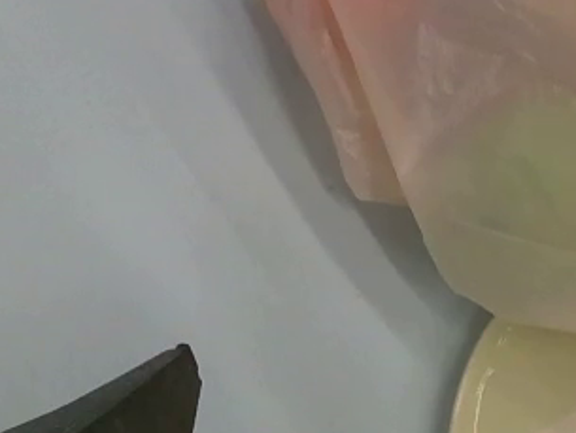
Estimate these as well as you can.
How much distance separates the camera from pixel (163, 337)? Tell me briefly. 31.4 cm.
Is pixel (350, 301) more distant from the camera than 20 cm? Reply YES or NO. YES
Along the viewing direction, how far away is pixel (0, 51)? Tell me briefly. Close to 34.8 cm.
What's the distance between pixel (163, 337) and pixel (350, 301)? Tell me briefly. Best guess: 7.9 cm.
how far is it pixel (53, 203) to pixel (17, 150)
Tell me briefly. The distance is about 2.8 cm.
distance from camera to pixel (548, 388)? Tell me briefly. Its depth is about 30.6 cm.
